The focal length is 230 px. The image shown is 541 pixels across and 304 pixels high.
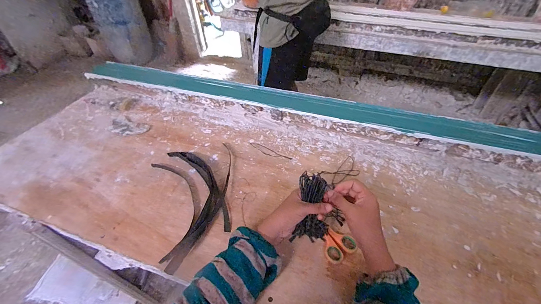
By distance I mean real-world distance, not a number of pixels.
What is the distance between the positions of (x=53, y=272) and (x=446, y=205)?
1710mm

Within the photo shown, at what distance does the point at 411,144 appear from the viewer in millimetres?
623

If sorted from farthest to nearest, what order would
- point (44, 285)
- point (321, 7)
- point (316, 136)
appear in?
point (44, 285) > point (321, 7) > point (316, 136)

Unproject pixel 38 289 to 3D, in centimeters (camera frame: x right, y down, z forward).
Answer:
(-112.7, 66.8, 113.0)

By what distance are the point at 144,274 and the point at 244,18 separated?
1449 mm

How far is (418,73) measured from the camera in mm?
2154

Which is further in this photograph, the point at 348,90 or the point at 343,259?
the point at 348,90

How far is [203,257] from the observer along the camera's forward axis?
1.460 feet

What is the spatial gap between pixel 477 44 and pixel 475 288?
1.254 m

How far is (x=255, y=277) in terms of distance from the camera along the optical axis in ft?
1.252

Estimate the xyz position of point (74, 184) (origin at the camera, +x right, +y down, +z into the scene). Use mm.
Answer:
(-475, 79, 562)

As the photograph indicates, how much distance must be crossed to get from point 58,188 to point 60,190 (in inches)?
0.57

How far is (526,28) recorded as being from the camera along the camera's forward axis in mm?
1183

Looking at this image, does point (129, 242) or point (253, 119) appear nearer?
point (129, 242)

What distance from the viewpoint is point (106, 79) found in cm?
86.2

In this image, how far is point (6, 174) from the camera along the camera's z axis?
0.585 metres

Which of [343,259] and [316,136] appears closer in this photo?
[343,259]

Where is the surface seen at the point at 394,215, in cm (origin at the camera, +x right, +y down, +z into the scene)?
(26.5, 13.6, 49.7)

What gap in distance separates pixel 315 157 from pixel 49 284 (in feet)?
4.815

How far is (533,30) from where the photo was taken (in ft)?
3.770

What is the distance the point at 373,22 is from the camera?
1.255 meters

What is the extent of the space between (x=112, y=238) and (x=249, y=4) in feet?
4.509

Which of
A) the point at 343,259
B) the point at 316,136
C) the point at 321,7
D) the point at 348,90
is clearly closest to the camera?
the point at 343,259
